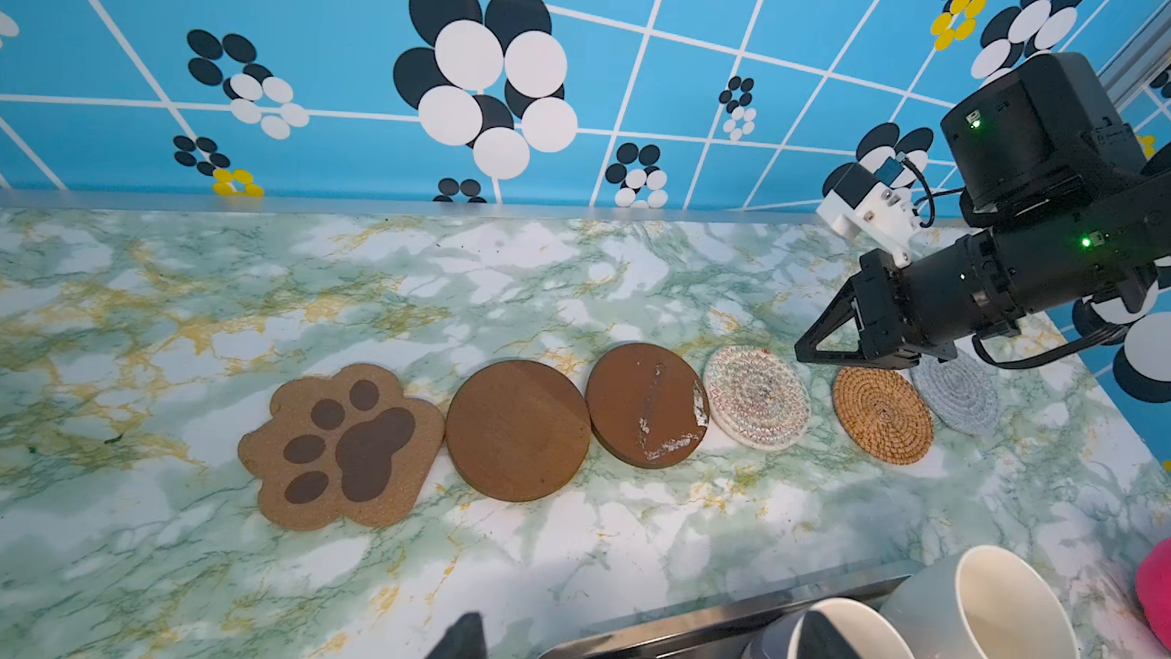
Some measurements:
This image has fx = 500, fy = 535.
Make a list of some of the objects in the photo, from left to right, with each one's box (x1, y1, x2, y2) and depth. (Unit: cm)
paw-shaped cork coaster: [238, 364, 445, 530]; 35.2 cm
round brown coaster: [446, 360, 590, 502]; 38.4 cm
round brown coaster: [586, 343, 709, 469]; 42.3 cm
gray woven coaster: [702, 346, 811, 452]; 46.3 cm
round brown coaster: [833, 368, 933, 465]; 49.3 cm
gray woven coaster: [910, 354, 1001, 435]; 53.8 cm

